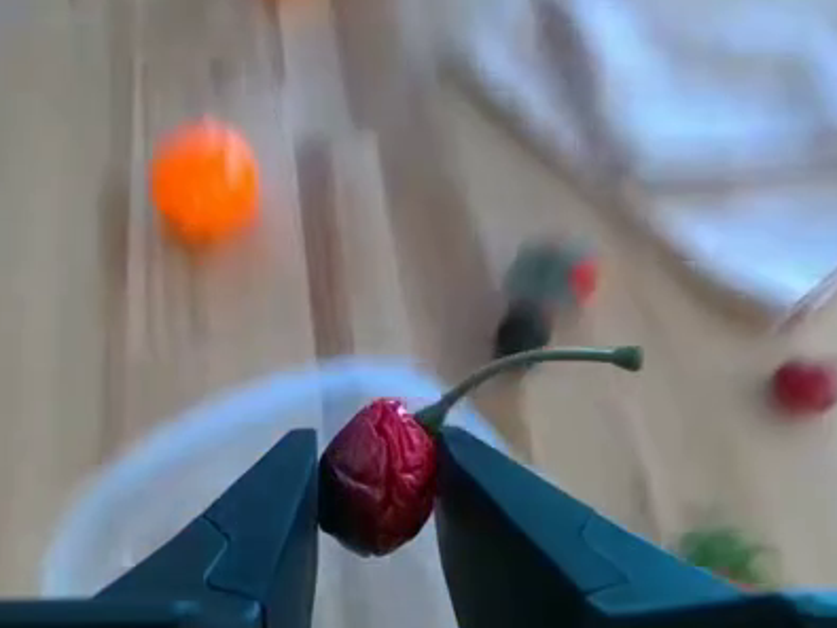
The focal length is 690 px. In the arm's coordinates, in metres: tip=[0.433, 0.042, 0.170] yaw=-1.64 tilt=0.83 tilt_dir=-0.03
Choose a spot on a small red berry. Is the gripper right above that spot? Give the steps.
Small red berry: at (378, 463)
Spot straight below the gripper: (387, 457)
Error right in the image ≈ -0.002 m
Error up in the image ≈ -0.004 m
Image right, in the arm's axes = (cos(yaw), sin(yaw)) = (cos(-1.64), sin(-1.64)) = (-0.069, -0.998)
Image up, in the arm's axes = (-sin(yaw), cos(yaw)) = (0.998, -0.069)
Move = error right · image right + error up · image up = -0.002 · (-0.069, -0.998) + (-0.004) · (0.998, -0.069) = (-0.004, 0.002) m
Target = tip + move = (0.433, 0.042) + (-0.004, 0.002) = (0.429, 0.044) m
Length of the move = √((-0.004)² + 0.002²) = 0.004 m
Lined up (within 0.02 m)? 0.004 < 0.02, so yes
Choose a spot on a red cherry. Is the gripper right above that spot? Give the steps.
Red cherry: at (806, 380)
Spot straight below the gripper: (387, 457)
Error right in the image ≈ 0.184 m
Error up in the image ≈ 0.081 m
Image right, in the arm's axes = (cos(yaw), sin(yaw)) = (cos(-1.64), sin(-1.64)) = (-0.069, -0.998)
Image up, in the arm's axes = (-sin(yaw), cos(yaw)) = (0.998, -0.069)
Move = error right · image right + error up · image up = 0.184 · (-0.069, -0.998) + 0.081 · (0.998, -0.069) = (0.068, -0.189) m
Target = tip + move = (0.433, 0.042) + (0.068, -0.189) = (0.501, -0.147) m
Length of the move = √(0.068² + (-0.189)²) = 0.201 m
Lined up (within 0.02 m)? 0.201 ≥ 0.02, so no
